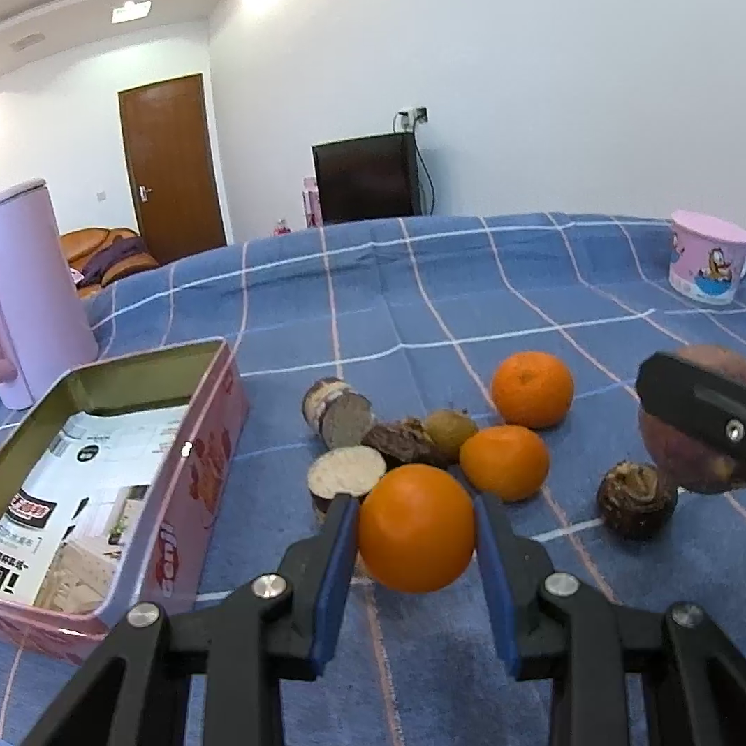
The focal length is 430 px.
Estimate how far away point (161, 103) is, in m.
2.84
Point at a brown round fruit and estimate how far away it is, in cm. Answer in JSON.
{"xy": [693, 466], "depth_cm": 10.4}
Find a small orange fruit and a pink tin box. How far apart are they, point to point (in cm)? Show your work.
Small orange fruit: at (534, 387), depth: about 21.6 cm
Pink tin box: at (181, 371), depth: about 26.1 cm
Offset in the image plane: about 22.2 cm
Depth offset = 26.1 - 21.6 = 4.5 cm
Distance = sqrt(offset in the image plane^2 + depth offset^2) = sqrt(22.2^2 + 4.5^2) = 22.7 cm
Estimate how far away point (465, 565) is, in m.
0.11
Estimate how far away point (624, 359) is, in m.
0.28
